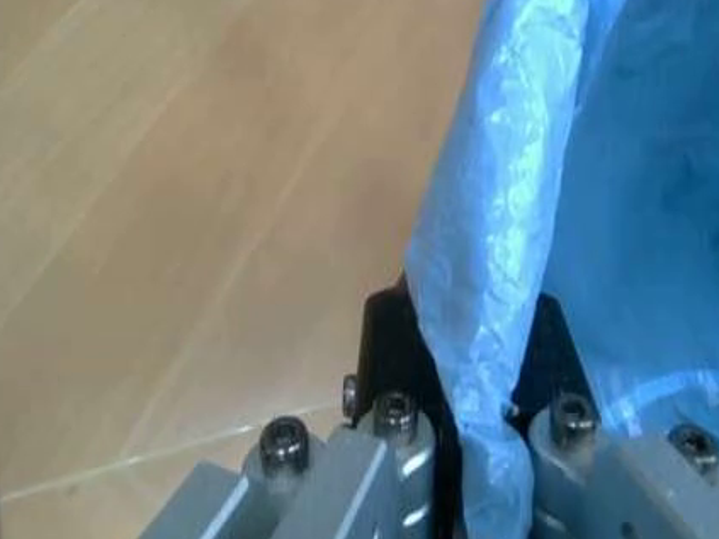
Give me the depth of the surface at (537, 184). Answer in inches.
about 3.8 inches
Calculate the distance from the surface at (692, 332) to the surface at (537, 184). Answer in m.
about 0.159 meters
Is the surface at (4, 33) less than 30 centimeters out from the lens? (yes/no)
no
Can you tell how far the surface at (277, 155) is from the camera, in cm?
about 51.6 centimeters
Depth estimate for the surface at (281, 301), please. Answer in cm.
about 47.0 centimeters
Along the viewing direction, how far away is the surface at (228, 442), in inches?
about 17.3 inches
